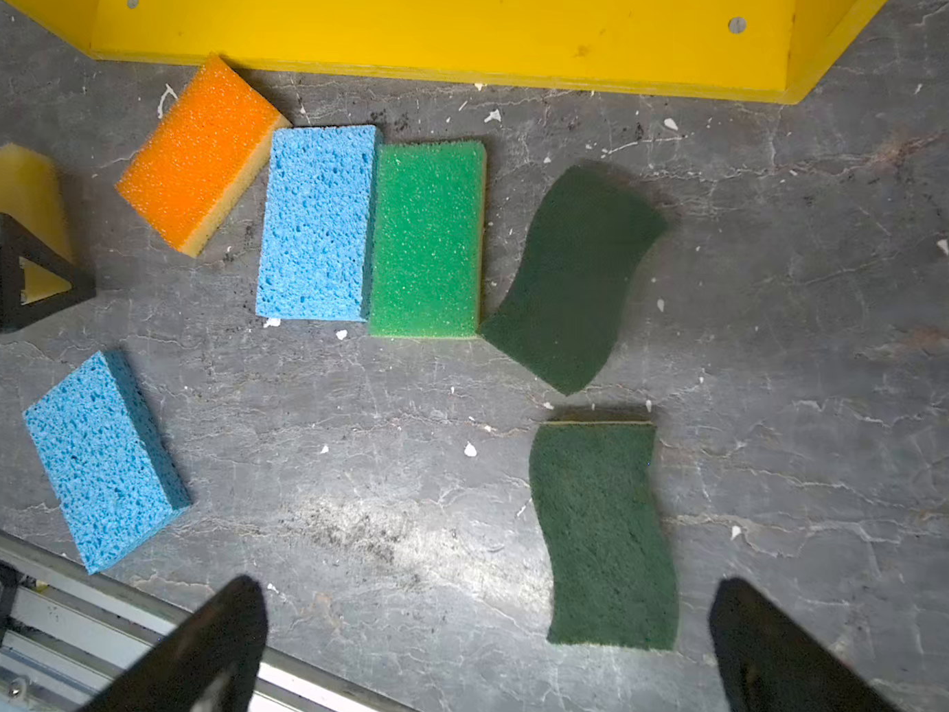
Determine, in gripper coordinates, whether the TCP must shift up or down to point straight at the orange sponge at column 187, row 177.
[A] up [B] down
A
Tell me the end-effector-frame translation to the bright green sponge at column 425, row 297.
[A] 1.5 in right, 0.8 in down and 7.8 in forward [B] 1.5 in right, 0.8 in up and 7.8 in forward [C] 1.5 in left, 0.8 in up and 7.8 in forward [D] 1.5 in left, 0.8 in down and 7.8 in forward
D
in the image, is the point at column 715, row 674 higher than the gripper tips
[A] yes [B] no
B
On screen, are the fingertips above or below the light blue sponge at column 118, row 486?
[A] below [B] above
A
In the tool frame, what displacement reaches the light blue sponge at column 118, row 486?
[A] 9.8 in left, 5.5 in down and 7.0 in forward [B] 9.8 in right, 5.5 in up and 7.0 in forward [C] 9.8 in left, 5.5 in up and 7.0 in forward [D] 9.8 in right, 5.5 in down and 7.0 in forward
A
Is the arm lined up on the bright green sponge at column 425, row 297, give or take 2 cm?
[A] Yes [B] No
B
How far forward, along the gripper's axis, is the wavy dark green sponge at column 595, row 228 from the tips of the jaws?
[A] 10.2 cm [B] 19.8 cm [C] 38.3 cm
B
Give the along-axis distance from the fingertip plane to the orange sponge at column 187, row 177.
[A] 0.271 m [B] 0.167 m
A
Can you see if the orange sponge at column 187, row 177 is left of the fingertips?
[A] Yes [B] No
A
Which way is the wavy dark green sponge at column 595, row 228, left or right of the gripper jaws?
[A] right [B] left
A
